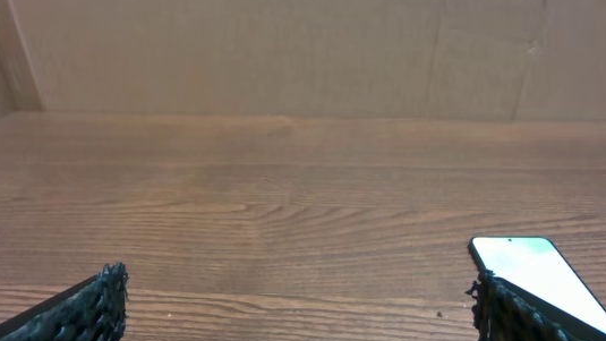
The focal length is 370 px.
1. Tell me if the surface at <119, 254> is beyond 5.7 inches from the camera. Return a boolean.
true
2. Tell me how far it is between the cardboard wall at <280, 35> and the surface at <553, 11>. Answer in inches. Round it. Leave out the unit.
16
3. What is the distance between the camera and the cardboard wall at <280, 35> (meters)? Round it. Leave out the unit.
0.56
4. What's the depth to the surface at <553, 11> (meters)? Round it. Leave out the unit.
0.52
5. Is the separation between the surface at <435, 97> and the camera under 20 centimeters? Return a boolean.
false
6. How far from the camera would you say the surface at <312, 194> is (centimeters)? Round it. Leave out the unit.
43
